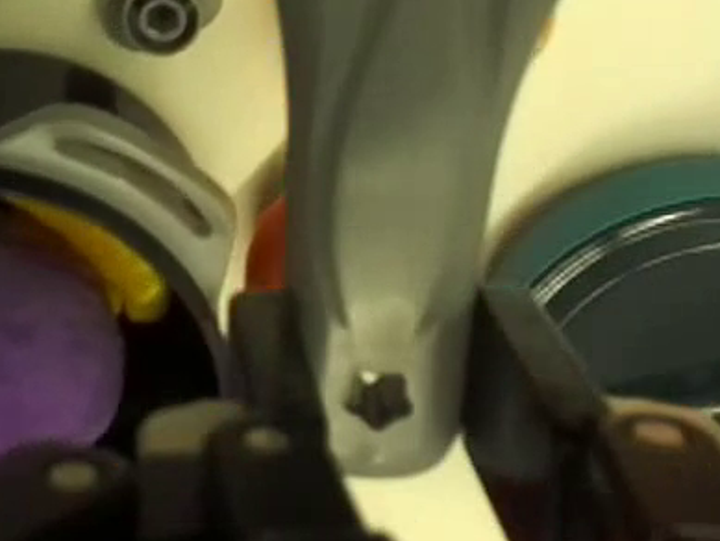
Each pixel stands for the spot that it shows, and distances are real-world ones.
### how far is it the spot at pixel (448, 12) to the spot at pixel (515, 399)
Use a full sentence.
Measured in 3D, the distance from the spot at pixel (448, 12) to the spot at pixel (515, 399) is 4.2 cm.

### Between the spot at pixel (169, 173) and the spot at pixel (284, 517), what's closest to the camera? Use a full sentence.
Comparing how far the spot at pixel (169, 173) and the spot at pixel (284, 517) are from the camera, the nearer is the spot at pixel (284, 517).

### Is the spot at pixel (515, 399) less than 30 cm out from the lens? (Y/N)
Y.

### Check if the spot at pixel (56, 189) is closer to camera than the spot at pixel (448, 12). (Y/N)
N.

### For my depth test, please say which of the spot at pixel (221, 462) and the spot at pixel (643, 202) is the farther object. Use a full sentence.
Of the spot at pixel (221, 462) and the spot at pixel (643, 202), the more remote from the camera is the spot at pixel (643, 202).

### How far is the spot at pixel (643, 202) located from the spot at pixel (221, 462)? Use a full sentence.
The direct distance between the spot at pixel (643, 202) and the spot at pixel (221, 462) works out to 25.4 cm.

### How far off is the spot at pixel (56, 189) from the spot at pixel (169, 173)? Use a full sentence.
The actual distance between the spot at pixel (169, 173) and the spot at pixel (56, 189) is close to 2.3 cm.

